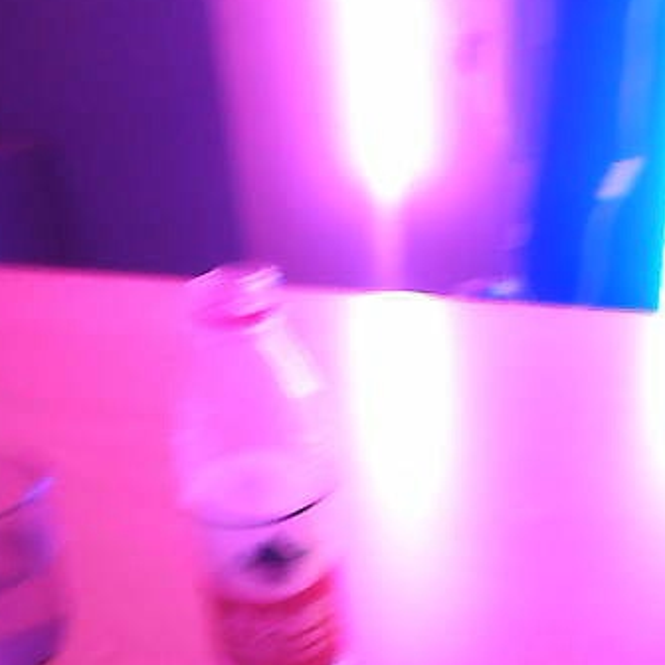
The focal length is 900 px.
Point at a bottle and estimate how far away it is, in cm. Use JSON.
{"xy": [256, 466], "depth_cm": 37.4}
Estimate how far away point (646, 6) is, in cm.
122.5
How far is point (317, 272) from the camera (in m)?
1.69
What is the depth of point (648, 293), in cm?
129.8
